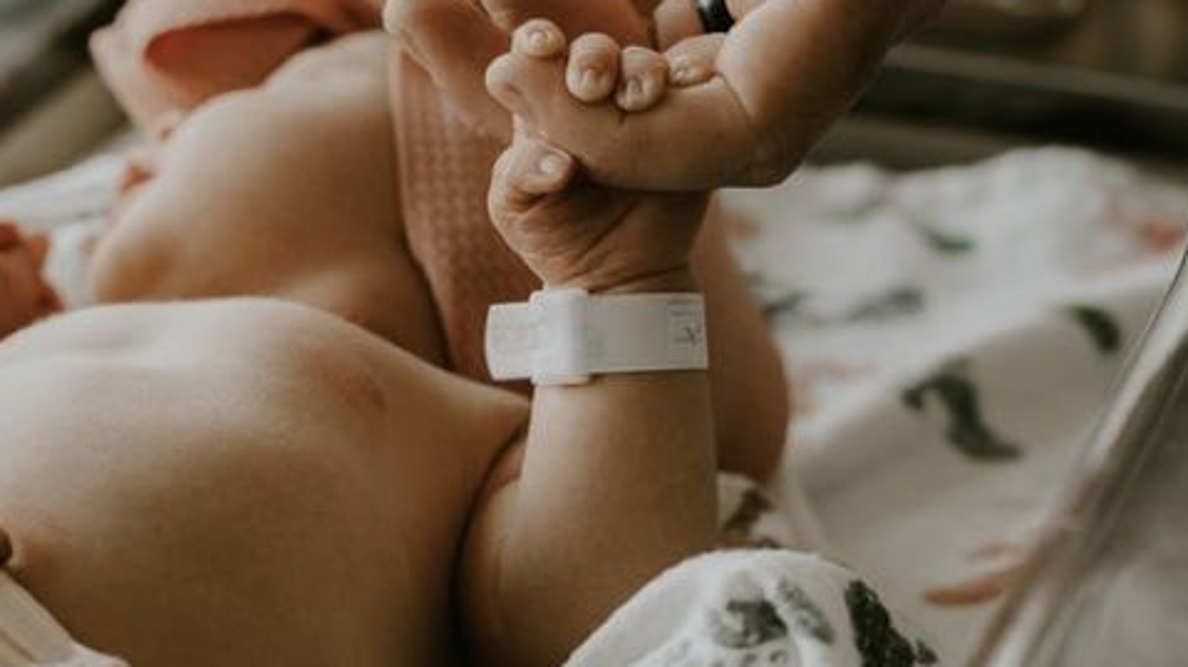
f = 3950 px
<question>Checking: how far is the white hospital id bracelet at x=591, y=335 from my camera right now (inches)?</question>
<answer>27.0 inches, roughly.</answer>
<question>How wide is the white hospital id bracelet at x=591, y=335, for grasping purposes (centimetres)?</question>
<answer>I'd put it at 1.5 centimetres.</answer>
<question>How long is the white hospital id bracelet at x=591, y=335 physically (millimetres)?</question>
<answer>I'd put the white hospital id bracelet at x=591, y=335 at 38 millimetres.</answer>
